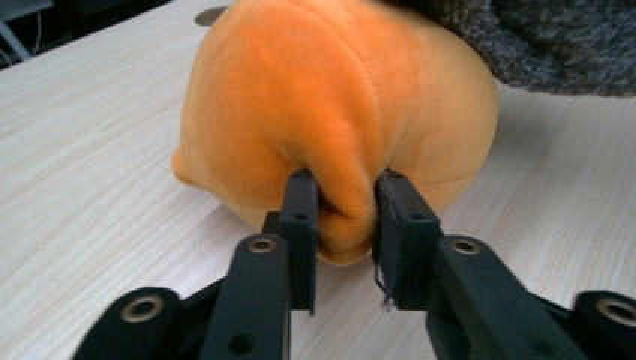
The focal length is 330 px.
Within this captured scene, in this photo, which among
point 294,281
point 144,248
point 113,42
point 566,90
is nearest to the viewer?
point 294,281

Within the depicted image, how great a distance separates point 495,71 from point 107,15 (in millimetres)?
1323

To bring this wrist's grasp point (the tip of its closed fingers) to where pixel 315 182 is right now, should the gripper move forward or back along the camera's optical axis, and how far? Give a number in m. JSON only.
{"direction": "back", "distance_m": 0.020}

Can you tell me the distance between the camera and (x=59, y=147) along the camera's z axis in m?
0.224

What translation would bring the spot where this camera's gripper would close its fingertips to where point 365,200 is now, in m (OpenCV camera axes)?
(0.004, -0.002, -0.022)

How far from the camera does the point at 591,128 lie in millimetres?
205

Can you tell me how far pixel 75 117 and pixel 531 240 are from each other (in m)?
0.313

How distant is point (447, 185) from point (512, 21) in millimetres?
71

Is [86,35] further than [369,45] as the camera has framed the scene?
Yes

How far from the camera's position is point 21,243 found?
174mm

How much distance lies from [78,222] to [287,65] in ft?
0.513

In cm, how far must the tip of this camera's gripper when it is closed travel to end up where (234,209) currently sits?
5.1

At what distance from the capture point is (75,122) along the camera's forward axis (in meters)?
0.243

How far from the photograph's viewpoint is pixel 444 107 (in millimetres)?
117

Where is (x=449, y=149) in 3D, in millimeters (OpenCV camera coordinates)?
(45, -11, 112)

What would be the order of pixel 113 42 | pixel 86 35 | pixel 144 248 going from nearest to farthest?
pixel 144 248, pixel 113 42, pixel 86 35

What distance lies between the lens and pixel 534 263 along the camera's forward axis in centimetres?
14.9

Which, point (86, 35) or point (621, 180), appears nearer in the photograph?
point (621, 180)

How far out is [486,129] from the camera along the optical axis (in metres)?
0.130

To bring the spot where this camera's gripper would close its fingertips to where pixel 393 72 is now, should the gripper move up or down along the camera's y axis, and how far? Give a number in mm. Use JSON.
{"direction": "up", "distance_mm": 43}

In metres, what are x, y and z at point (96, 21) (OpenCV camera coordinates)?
(-0.733, -0.525, 1.068)

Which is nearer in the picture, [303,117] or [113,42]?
[303,117]

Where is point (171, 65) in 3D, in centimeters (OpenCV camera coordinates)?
(-13.1, -10.3, 29.0)

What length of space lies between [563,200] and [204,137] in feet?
0.598

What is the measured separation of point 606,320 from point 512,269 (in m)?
0.102

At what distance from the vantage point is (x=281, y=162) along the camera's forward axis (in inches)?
4.05

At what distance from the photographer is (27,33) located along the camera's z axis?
5.227 ft
